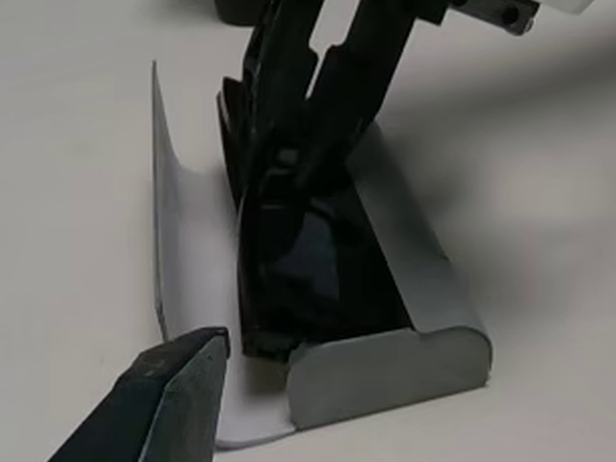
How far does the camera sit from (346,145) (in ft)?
0.781

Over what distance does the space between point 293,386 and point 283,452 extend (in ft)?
0.061

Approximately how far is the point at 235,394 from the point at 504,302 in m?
0.087

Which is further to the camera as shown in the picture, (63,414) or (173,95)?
(173,95)

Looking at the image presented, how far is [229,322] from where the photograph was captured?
10.06 inches

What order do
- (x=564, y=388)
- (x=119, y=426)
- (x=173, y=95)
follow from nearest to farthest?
(x=119, y=426)
(x=564, y=388)
(x=173, y=95)

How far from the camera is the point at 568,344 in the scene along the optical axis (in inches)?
8.73

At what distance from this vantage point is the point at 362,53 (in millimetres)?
218

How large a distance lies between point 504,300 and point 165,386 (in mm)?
165

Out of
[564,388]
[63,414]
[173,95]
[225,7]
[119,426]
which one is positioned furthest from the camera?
[225,7]

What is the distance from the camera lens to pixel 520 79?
0.363m

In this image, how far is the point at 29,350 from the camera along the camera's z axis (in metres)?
0.261

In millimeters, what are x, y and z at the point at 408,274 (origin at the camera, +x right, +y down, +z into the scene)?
(28, 12, 220)

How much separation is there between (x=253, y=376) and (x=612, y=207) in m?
0.139

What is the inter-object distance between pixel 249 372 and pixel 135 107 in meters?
0.210

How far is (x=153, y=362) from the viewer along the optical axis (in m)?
0.106

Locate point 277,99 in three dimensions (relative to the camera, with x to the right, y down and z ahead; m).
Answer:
(-0.008, -0.037, 0.226)

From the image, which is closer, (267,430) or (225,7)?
(267,430)

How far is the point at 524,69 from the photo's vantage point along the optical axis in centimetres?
37.0

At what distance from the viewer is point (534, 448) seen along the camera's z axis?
0.195 meters

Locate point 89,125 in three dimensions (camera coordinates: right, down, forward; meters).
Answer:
(-0.105, -0.051, 0.394)

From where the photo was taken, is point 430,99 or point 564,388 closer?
point 564,388

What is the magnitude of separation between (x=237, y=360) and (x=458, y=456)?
0.074 metres
